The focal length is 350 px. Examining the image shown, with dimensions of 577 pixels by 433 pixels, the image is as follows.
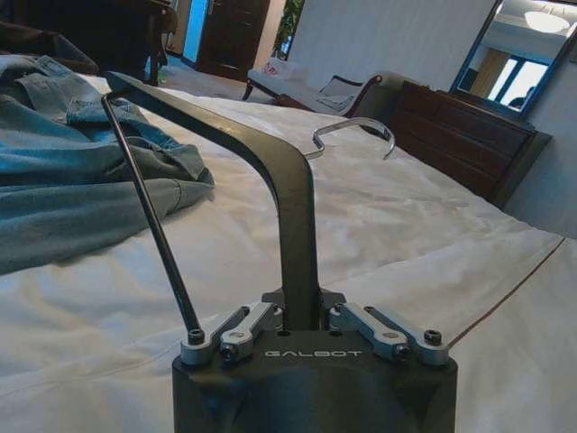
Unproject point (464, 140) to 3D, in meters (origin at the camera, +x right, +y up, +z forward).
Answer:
(1.436, 0.625, 2.788)

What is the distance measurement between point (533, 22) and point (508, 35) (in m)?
0.169

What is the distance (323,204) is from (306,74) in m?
4.155

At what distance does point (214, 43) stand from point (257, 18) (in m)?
0.748

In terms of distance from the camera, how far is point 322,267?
23.76 inches

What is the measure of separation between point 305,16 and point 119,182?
15.341ft

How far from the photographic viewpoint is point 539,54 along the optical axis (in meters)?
2.740

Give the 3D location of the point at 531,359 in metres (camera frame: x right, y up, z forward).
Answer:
(0.318, -0.181, 0.448)

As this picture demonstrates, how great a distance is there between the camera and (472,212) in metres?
1.247

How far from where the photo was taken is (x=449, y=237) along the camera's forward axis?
0.898 metres

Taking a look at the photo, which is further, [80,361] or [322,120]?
[322,120]

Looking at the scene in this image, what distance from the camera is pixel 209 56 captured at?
5.002m

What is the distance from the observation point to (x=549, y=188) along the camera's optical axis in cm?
279.6

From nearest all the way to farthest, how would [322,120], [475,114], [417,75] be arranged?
[322,120]
[475,114]
[417,75]

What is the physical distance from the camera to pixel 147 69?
11.708 ft

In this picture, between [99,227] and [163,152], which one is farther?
[163,152]

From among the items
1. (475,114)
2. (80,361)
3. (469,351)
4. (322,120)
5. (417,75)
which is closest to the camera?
(80,361)

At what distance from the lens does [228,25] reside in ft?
16.088

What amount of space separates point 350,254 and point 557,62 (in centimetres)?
307.2

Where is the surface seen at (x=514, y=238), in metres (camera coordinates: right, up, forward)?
(0.622, -0.054, 0.946)

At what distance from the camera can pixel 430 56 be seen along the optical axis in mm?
3377

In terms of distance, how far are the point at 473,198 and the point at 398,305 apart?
3.565 feet

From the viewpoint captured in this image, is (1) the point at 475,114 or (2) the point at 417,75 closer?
(1) the point at 475,114
